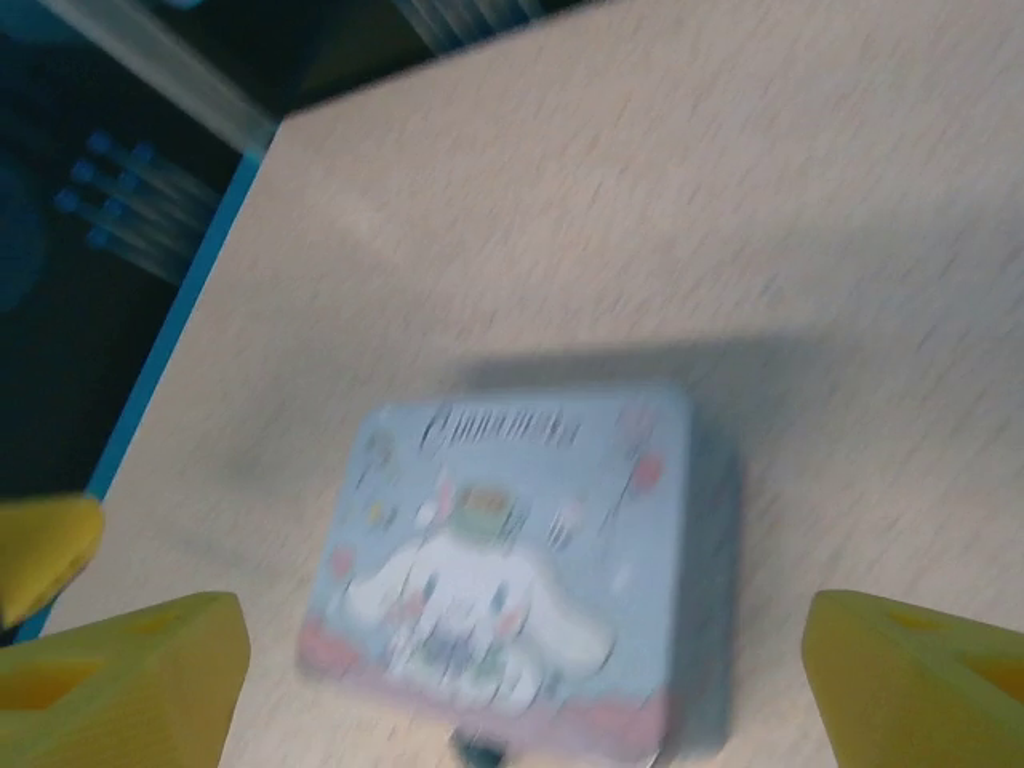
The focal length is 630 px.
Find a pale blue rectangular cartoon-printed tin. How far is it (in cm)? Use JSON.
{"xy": [528, 567], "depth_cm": 23.0}
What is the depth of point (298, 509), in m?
0.438
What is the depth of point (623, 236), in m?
0.369
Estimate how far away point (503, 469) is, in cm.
25.4
